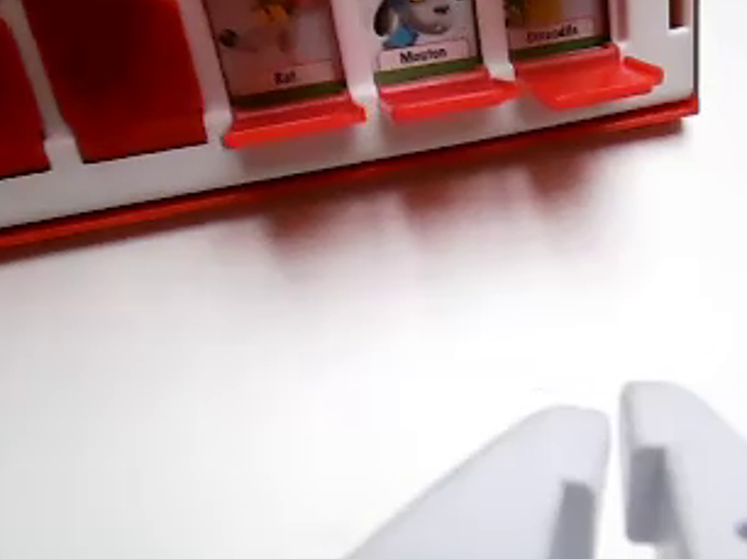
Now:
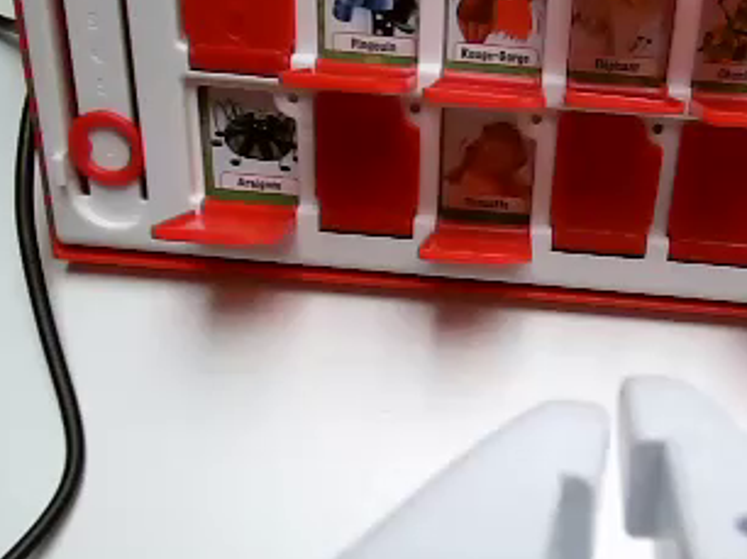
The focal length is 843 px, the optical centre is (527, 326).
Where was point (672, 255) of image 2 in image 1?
[86, 155]
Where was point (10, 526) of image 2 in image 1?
out of view
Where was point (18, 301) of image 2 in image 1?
out of view
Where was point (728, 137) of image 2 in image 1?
out of view
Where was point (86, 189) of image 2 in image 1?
out of view
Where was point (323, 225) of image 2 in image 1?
out of view
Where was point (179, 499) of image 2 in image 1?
out of view
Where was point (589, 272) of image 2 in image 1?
out of view
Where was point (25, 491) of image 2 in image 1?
out of view
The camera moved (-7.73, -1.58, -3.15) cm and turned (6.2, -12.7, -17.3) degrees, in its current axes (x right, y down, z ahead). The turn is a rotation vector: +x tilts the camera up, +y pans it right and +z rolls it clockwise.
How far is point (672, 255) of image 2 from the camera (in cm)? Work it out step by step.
Same point in image 1: (86, 155)
Lens distortion: small
Corrected for the turn = (86, 155) rotated by (-6.2, 12.7, 17.3) degrees = (356, 172)
Parallax in x = 356 - 672 = -316 px
Pixels from centre = 356 - 527 = -171 px
Depth = (focal length * move right - pixels from centre * move ahead) / parallax = (843 * (-7.73) - (-171) * (-3.15)) / (-316) = (-6516.39 - 538.65) / (-316) = -7055.04 / (-316) = 22.3 cm
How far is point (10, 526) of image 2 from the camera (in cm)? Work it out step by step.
Same point in image 1: out of view, so can't triangulate
Depth ~ 21.2 cm
